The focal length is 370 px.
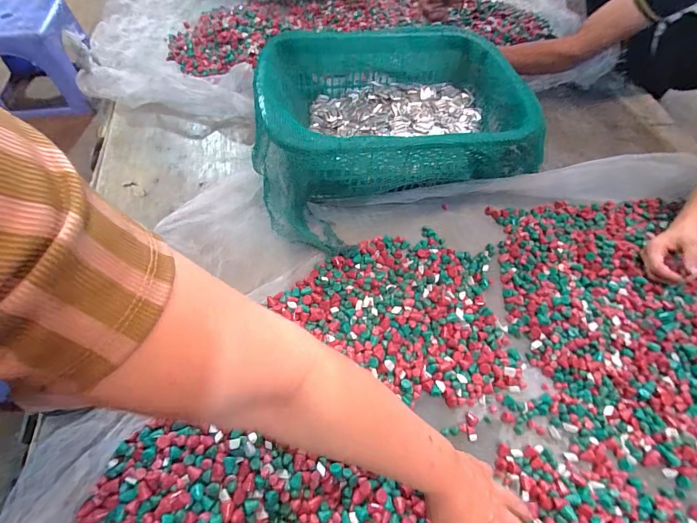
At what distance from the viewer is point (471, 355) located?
1.706ft

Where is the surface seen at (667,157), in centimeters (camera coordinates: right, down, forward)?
(58.4, -19.1, 67.7)

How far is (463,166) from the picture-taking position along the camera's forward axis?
64.8cm

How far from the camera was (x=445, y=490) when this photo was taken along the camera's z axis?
1.081 feet

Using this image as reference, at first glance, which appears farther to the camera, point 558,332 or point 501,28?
point 501,28

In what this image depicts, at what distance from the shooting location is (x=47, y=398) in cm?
42.6

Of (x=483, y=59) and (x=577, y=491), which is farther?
(x=483, y=59)

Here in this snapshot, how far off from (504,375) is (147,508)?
455 mm

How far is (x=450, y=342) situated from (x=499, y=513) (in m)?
0.213

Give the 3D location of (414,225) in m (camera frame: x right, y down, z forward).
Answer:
(0.119, -0.066, 0.667)

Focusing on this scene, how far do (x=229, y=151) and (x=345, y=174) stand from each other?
280 millimetres

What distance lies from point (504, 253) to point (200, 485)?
548 mm

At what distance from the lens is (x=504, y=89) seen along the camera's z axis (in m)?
0.684

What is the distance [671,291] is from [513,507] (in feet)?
1.359

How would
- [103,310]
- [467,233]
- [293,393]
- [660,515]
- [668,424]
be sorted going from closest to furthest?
[103,310] < [293,393] < [660,515] < [668,424] < [467,233]

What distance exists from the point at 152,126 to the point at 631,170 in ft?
3.112

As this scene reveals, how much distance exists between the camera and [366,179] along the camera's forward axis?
0.641 metres

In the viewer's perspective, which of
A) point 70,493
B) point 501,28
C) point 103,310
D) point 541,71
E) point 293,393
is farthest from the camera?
point 501,28

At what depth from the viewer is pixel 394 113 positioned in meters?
0.747

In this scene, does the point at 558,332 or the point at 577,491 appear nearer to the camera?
the point at 577,491

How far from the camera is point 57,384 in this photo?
0.505 feet

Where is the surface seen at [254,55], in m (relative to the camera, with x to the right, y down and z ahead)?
(-0.221, -0.483, 0.866)

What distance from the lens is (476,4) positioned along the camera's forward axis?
110.7 cm
